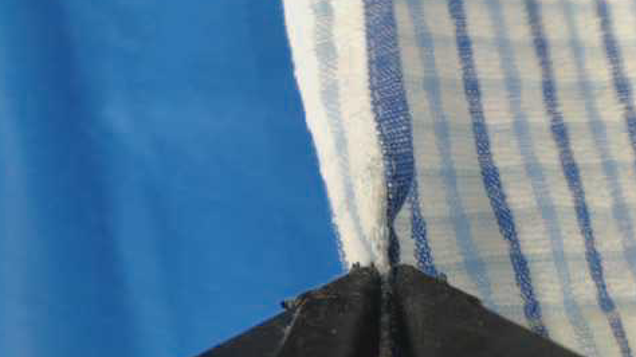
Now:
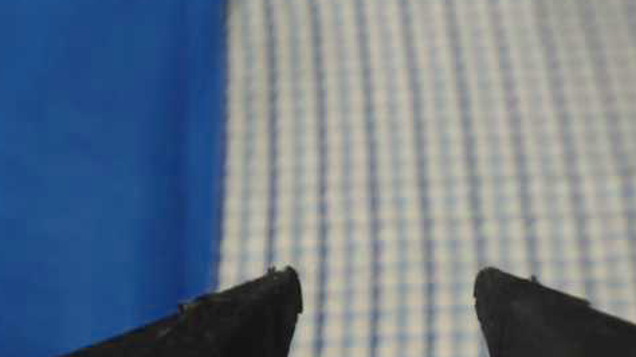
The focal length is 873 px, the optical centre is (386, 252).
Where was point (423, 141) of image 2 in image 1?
out of view
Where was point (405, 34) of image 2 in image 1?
out of view
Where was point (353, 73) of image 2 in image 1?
out of view
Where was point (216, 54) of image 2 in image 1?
out of view
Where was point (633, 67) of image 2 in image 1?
out of view
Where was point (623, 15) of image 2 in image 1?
out of view
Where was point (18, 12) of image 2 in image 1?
out of view
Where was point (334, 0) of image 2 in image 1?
out of view
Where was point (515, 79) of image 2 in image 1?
out of view
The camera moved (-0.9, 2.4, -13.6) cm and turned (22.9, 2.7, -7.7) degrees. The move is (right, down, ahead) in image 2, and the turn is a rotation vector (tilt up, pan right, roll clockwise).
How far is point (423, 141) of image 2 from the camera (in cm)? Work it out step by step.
In image 1: out of view, so can't triangulate
Estimated depth ≈ 47.9 cm
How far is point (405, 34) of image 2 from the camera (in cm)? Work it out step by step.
In image 1: out of view, so can't triangulate
Estimated depth ≈ 51.6 cm
